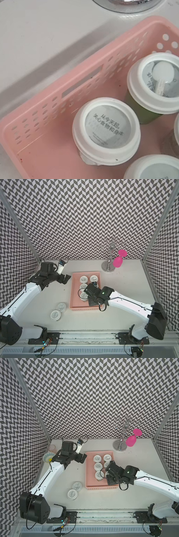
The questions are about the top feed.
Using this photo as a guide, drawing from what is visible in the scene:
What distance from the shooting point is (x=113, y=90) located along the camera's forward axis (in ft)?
1.268

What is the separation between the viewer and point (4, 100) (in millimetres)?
349

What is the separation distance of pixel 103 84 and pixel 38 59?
0.109 meters

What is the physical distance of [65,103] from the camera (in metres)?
0.326

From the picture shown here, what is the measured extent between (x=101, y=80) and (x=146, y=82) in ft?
0.221

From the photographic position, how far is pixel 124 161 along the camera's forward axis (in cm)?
27.1

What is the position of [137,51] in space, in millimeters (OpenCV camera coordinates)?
(62, -50, 387)

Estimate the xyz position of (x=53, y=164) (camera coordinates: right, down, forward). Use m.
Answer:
(-0.048, 0.096, 0.317)

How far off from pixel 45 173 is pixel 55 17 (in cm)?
26.5

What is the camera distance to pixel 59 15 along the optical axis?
0.448 metres

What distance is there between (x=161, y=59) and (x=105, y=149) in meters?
0.138

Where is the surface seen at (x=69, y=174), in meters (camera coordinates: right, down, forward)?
(-0.027, 0.107, 0.316)

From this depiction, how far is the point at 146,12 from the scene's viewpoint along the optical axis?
482mm

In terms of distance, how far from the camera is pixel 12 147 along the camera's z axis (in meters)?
0.285

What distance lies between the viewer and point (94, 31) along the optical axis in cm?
44.4

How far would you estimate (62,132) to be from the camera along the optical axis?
34.1 cm

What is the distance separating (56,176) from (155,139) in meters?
0.143
